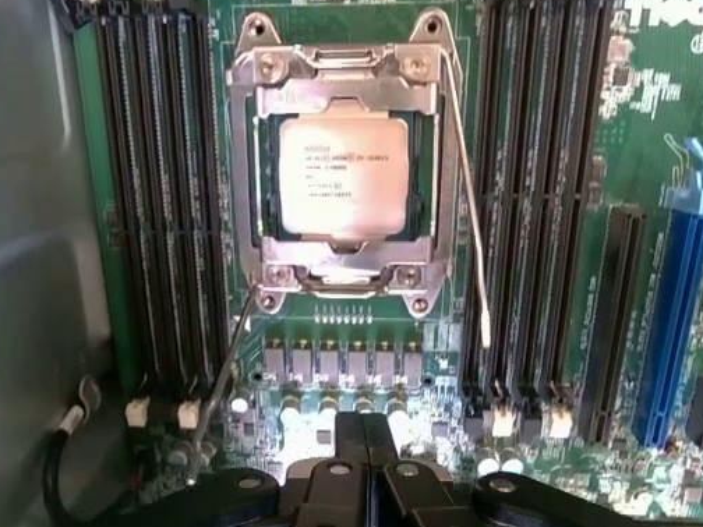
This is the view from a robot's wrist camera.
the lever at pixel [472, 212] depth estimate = 0.18 metres.
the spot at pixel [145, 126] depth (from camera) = 0.19 metres.
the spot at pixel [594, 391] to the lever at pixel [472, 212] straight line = 0.09 metres.
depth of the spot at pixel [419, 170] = 0.19 metres.
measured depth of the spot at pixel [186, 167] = 0.19 metres.
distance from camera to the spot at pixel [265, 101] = 0.18 metres.
